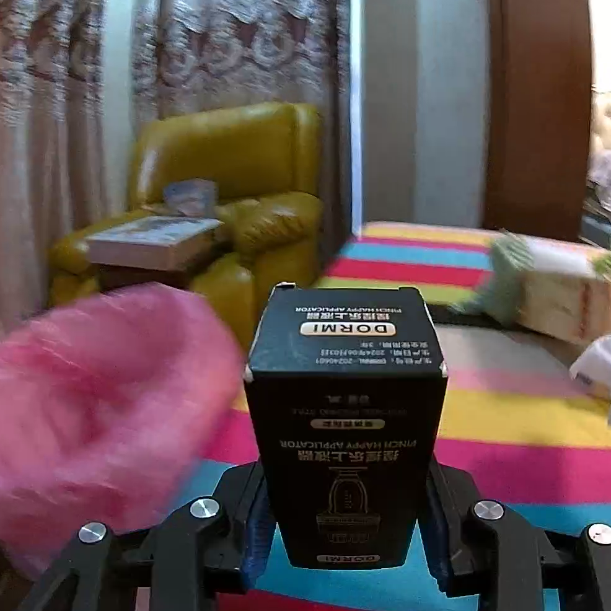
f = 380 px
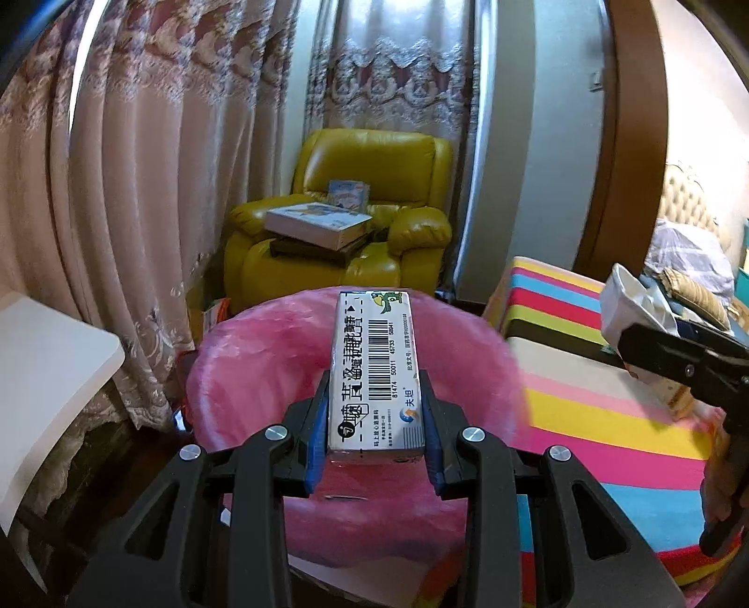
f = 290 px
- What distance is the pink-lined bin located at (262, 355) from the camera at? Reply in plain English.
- From where the picture was taken, the pink-lined bin located at (262, 355) is about 24.8 cm away.
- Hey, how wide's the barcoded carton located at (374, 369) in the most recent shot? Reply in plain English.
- The barcoded carton located at (374, 369) in the most recent shot measures 3.4 cm across.
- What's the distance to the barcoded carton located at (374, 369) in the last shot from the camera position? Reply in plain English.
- The depth of the barcoded carton located at (374, 369) in the last shot is 10.8 cm.
